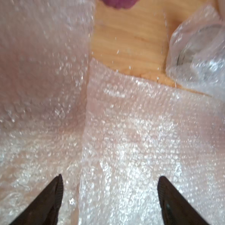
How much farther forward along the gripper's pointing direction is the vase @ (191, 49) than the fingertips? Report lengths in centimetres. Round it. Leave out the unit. 18
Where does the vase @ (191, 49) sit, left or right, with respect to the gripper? right
